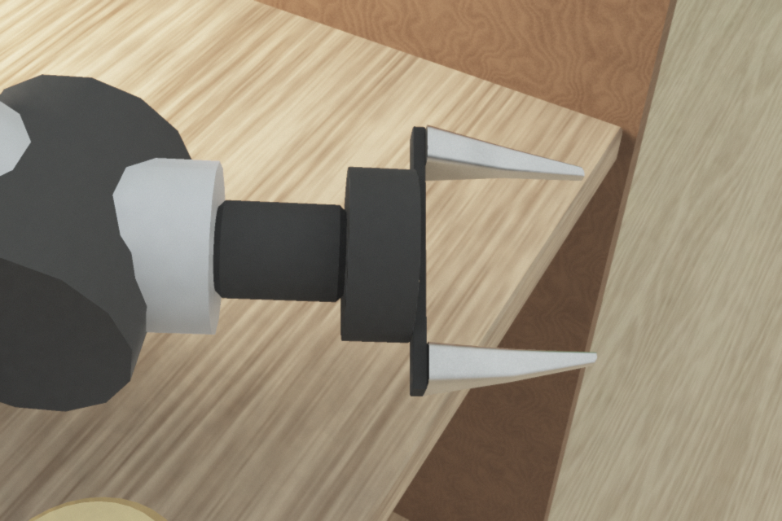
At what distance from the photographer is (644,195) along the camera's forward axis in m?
1.59

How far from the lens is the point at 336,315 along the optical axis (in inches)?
22.01

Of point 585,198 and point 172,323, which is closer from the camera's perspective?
point 172,323

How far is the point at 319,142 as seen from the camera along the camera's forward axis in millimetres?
658

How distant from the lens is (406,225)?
1.352 feet

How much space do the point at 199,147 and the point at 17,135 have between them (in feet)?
0.82

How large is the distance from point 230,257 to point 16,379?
0.10 m

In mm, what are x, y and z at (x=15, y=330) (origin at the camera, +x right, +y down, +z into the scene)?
(-147, 27, 395)

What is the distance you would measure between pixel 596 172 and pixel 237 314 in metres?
0.25

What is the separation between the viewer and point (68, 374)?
1.357ft

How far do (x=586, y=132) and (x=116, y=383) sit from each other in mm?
374

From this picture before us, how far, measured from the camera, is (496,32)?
673mm

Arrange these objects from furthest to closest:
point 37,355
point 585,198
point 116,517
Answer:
point 585,198 → point 37,355 → point 116,517

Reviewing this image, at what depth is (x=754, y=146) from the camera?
5.505ft

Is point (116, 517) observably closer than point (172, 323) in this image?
Yes

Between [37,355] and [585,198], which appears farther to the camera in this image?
[585,198]

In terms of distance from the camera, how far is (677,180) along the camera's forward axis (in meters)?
1.62

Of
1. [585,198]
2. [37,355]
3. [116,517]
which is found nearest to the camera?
[116,517]

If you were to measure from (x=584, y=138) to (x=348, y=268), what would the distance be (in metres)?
0.30

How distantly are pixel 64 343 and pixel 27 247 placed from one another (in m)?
0.05

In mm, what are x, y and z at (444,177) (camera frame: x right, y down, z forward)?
(25, -39, 470)

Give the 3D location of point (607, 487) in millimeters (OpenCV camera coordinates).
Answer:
(265, 278, 1241)

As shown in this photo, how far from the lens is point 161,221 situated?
1.327 ft
